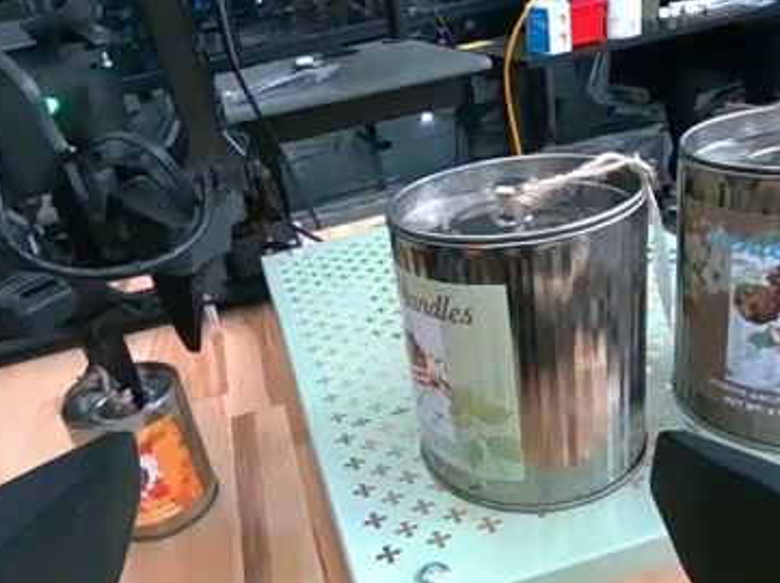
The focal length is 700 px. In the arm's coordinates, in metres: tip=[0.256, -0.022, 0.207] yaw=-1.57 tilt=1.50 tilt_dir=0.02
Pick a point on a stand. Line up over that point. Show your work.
Stand: pixel (385, 456)
Where the gripper would land: below the picture
Gap right in the picture: about -0.014 m
Gap up in the picture: about 0.122 m
Picture right, in the arm's axes = (cos(yaw), sin(yaw)) = (cos(-1.57), sin(-1.57)) = (0.001, -1.000)
Picture up, in the arm's axes = (-sin(yaw), cos(yaw)) = (1.000, 0.001)
Move = gap right * picture right + gap up * picture up = -0.014 * (0.001, -1.000) + 0.122 * (1.000, 0.001) = (0.122, 0.014) m
New position = tip + move = (0.256, -0.022) + (0.122, 0.014) = (0.378, -0.008) m
Length of the move = sqrt(0.122^2 + 0.014^2) = 0.123 m
Lined up to begin with (within 0.02 m)? 0.123 >= 0.02, so no
